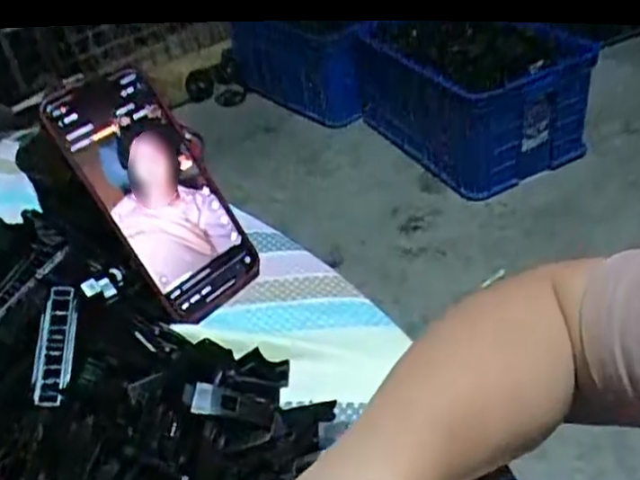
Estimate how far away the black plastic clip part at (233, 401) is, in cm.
35.1
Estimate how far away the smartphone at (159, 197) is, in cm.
43.2
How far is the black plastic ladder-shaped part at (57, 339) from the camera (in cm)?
38.1
